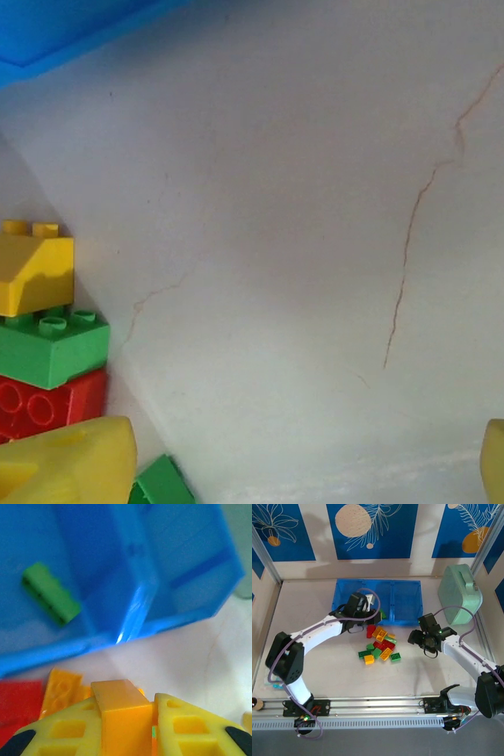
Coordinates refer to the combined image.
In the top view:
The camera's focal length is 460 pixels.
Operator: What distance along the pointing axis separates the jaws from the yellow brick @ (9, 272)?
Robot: Around 8.0 cm.
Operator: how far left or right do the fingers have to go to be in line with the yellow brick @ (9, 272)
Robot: 11.1 cm left.
